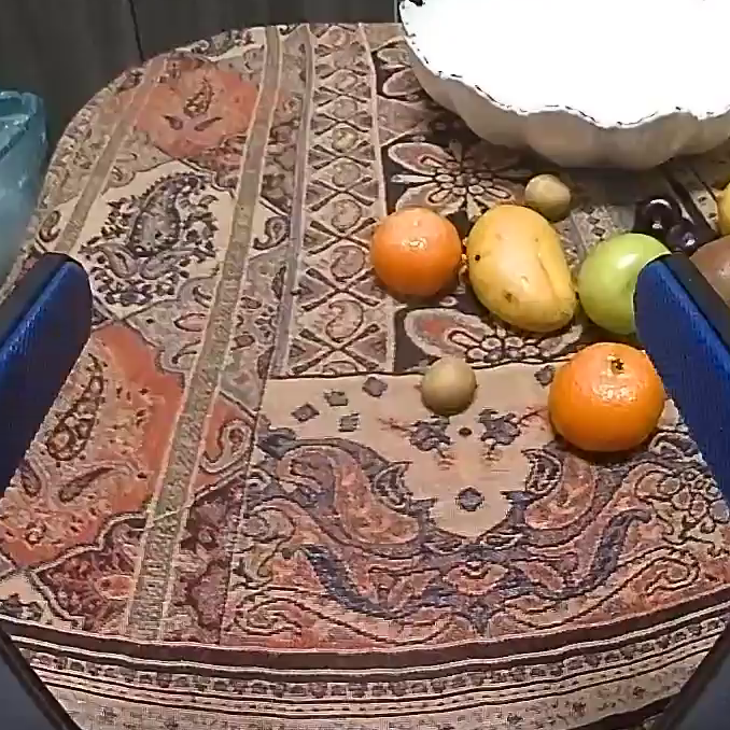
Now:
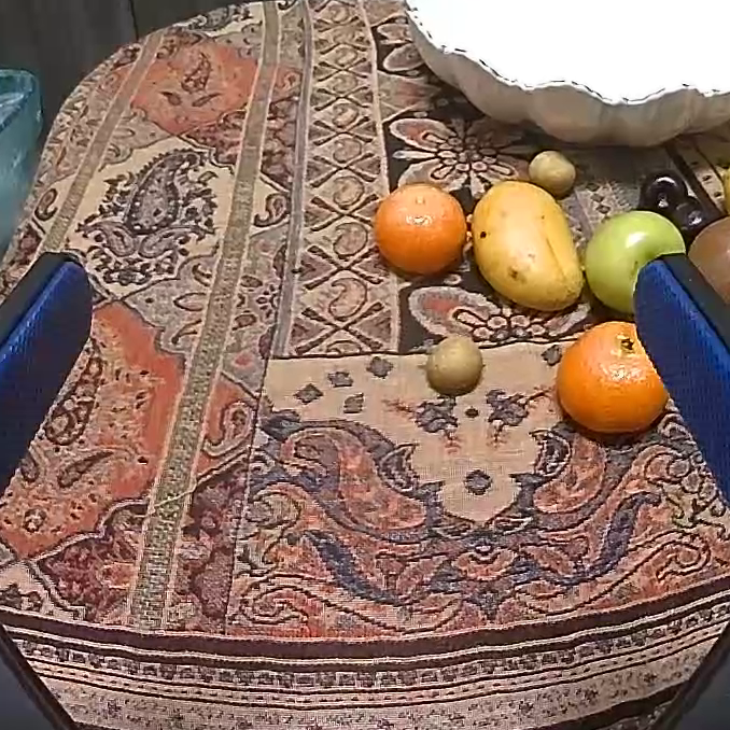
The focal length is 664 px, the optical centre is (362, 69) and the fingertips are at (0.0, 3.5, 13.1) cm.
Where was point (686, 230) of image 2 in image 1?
[680, 251]
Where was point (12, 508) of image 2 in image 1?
[14, 521]
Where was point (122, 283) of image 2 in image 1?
[123, 304]
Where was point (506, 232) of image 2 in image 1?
[501, 254]
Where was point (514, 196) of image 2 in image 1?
[508, 219]
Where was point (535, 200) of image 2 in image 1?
[530, 224]
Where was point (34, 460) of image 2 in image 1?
[36, 474]
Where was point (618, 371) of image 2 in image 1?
[607, 391]
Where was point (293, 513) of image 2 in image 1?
[288, 528]
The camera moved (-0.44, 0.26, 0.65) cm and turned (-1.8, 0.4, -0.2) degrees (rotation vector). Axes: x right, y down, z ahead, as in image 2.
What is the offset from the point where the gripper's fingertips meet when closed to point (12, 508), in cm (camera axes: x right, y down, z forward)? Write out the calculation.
Same point in image 1: (14, 521)
Lens distortion: too large to triangulate
Depth by eye ≈ 18.8 cm
Right of the camera ≈ -13.6 cm
Down from the camera ≈ 17.0 cm
Offset = (right, down, depth) − fingertips = (-13.6, 17.0, 18.8) − (0.0, 3.5, 13.1) = (-13.6, 13.5, 5.7) cm
Between the fingers? no
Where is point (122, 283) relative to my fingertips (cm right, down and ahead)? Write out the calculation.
Same point in image 1: (123, 304)
Lens distortion: too large to triangulate
Depth by eye ≈ 30.6 cm
Right of the camera ≈ -12.1 cm
Down from the camera ≈ 10.8 cm
Offset = (right, down, depth) − fingertips = (-12.1, 10.8, 30.6) − (0.0, 3.5, 13.1) = (-12.1, 7.3, 17.5) cm
Between the fingers? no
